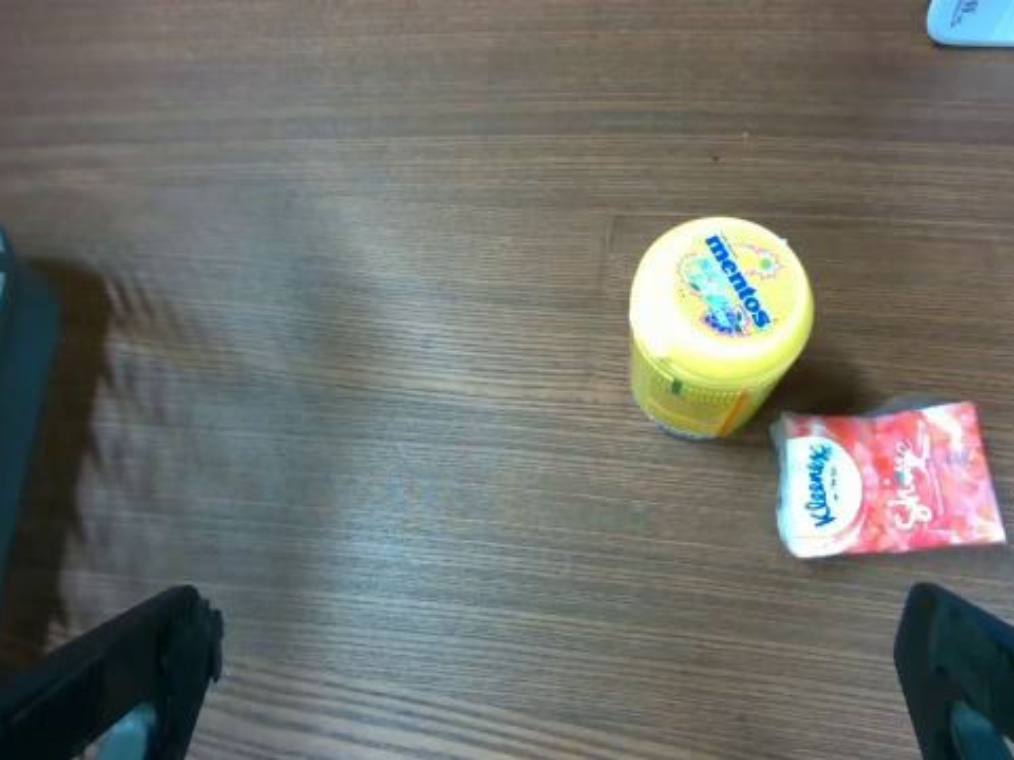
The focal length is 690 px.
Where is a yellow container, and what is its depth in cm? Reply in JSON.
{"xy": [721, 298], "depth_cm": 20.6}
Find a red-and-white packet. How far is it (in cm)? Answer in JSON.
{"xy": [886, 482], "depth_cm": 24.5}
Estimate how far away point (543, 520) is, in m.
0.287
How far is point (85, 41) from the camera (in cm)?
40.1
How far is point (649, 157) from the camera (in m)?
0.336
